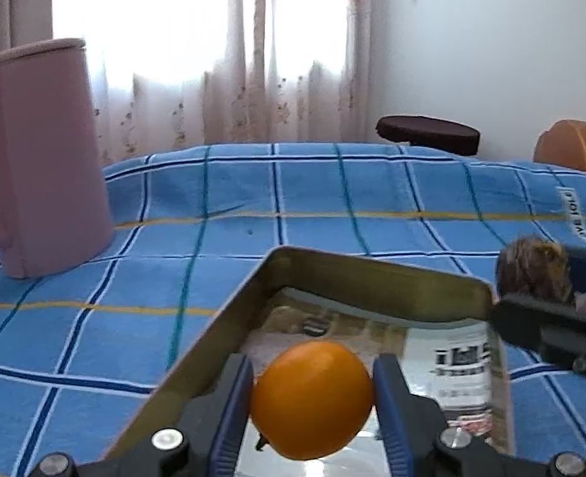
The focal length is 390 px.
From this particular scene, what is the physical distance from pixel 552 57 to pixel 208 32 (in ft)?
6.73

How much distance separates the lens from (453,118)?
91.69 inches

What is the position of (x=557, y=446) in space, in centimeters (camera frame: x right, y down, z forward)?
(14.4, 11.1, 15.3)

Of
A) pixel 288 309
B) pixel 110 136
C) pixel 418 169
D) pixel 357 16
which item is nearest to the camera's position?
pixel 288 309

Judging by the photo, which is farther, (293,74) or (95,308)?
(293,74)

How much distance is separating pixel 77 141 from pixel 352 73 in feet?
7.13

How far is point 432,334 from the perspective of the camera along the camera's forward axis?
243mm

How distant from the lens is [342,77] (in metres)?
2.12

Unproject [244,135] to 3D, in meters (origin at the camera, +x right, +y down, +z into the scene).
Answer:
(-0.187, -0.393, 1.442)

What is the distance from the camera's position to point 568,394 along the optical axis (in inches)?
7.27

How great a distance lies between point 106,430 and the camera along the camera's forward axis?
0.17 m

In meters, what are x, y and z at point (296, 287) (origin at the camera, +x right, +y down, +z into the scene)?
(0.002, 0.035, 0.277)

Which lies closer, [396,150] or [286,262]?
[286,262]

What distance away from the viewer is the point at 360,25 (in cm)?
214.7

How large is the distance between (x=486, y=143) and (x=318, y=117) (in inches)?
44.82

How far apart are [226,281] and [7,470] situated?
214mm

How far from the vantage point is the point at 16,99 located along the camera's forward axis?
0.837ft

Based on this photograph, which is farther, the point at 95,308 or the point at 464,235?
the point at 464,235

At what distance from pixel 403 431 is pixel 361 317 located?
18.6 cm

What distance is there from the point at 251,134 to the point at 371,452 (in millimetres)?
1472

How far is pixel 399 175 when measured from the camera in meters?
0.44

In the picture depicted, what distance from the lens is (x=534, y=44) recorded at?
1882 mm

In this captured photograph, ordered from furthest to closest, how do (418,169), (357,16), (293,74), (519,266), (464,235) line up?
1. (357,16)
2. (293,74)
3. (418,169)
4. (464,235)
5. (519,266)
